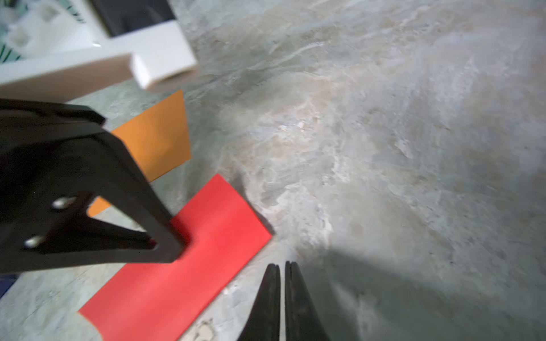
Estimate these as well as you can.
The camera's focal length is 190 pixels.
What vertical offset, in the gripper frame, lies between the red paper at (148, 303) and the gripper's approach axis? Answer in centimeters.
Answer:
3.5 down
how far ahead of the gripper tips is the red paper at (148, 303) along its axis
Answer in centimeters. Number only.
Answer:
0.8
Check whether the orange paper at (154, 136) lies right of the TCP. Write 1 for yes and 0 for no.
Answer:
0
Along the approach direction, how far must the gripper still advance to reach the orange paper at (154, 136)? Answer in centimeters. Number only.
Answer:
13.4
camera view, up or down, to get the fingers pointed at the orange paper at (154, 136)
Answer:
up
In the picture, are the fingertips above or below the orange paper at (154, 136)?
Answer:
below
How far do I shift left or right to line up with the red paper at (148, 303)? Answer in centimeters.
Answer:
8.1 left
